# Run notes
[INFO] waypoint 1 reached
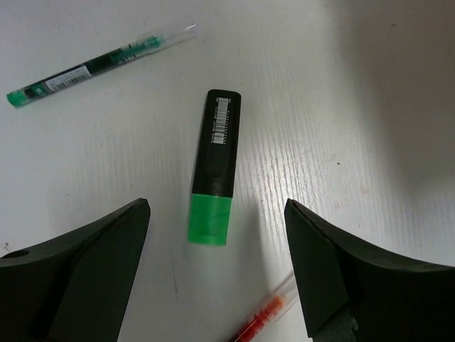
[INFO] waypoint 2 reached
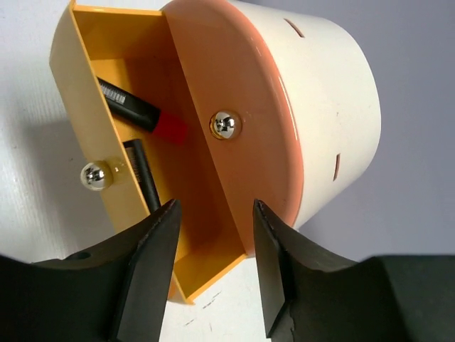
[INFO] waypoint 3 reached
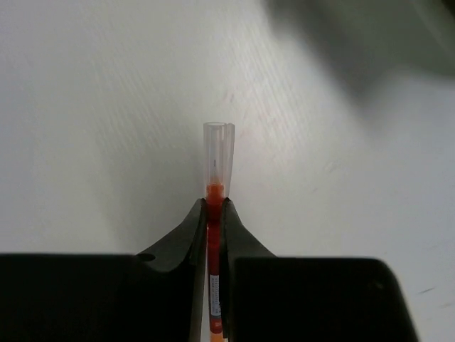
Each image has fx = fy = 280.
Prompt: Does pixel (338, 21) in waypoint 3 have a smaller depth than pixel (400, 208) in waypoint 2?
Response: yes

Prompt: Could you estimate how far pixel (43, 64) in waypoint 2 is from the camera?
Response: 318 mm

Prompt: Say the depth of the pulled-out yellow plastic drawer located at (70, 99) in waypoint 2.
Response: 217 mm

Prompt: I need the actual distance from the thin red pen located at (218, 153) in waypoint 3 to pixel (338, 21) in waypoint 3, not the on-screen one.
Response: 132 mm

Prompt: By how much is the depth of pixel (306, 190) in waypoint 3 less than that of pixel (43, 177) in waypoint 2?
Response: 75 mm

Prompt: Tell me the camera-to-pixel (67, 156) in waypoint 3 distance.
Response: 221 mm

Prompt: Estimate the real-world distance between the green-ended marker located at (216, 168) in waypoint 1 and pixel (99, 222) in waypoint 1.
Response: 88 mm

